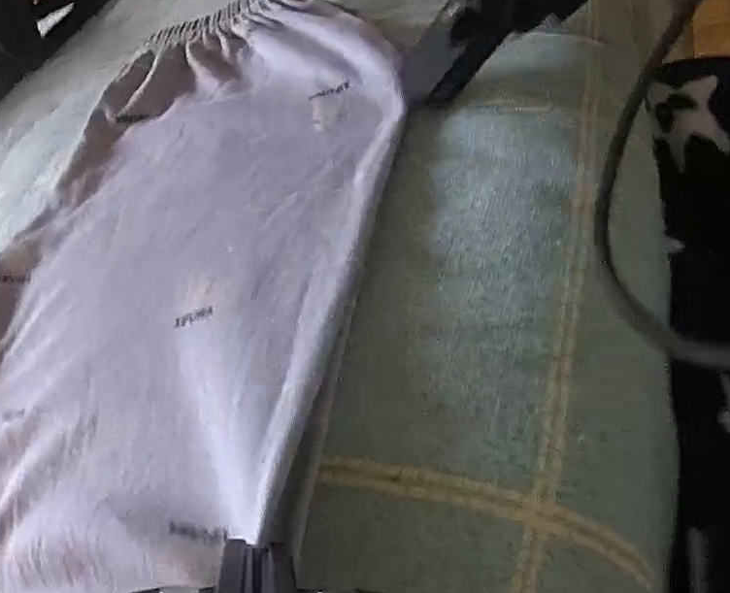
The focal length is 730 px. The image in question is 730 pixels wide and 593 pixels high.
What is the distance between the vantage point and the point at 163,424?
220 mm

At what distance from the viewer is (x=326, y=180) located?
0.879 feet

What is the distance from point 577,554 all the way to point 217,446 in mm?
106

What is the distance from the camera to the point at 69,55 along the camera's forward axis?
1.984 feet

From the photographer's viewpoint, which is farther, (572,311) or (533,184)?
(533,184)

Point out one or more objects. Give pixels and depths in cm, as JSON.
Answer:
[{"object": "green blanket", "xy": [500, 336], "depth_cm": 20.0}]

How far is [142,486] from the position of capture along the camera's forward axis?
0.21 metres

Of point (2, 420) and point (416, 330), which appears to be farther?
point (2, 420)

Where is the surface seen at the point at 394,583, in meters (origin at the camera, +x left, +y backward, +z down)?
(-0.008, -0.161, 0.067)

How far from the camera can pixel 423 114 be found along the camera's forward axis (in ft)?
0.92

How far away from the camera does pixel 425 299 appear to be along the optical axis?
216mm

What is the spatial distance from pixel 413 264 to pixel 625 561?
0.11 metres

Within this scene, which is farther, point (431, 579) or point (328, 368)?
point (328, 368)

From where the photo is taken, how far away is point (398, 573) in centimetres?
16.2

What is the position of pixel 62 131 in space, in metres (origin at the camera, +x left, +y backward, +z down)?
(0.201, -0.455, -0.117)

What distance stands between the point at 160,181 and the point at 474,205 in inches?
6.04

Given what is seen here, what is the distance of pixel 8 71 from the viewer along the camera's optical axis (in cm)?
64.2

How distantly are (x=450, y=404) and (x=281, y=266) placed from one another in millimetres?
85
